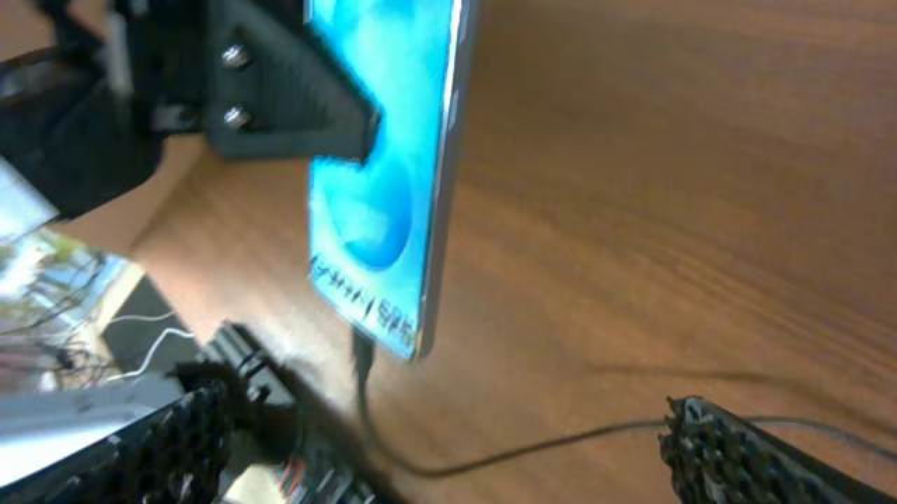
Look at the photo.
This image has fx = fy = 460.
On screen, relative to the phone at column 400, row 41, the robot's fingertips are lower.
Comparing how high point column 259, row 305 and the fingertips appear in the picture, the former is higher.
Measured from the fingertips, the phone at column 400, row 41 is 9.7 cm away.
